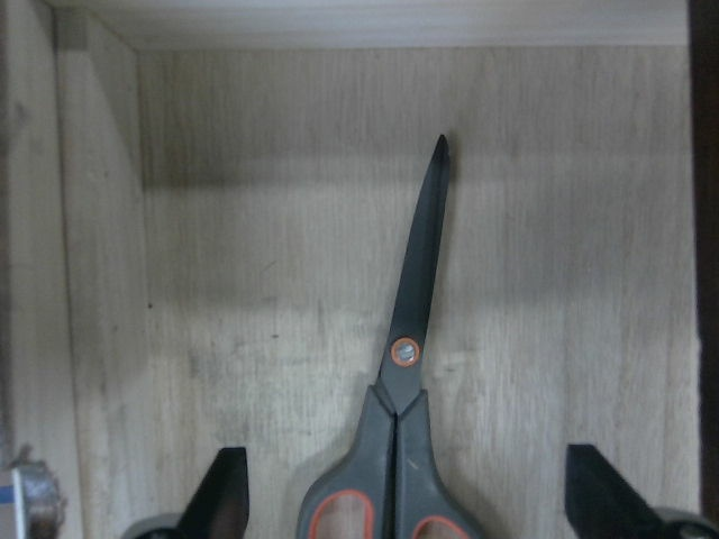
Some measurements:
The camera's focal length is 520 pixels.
- in the cam frame, jaws up or down toward the scissors @ (x=388, y=471)
- down
- The scissors @ (x=388, y=471), left or right of the fingertips, and how much, in centimeters?
- 0.3 cm left
- fingertips to the scissors @ (x=388, y=471), forward component along the gripper's pointing direction only, in centimeters?
- approx. 3.3 cm
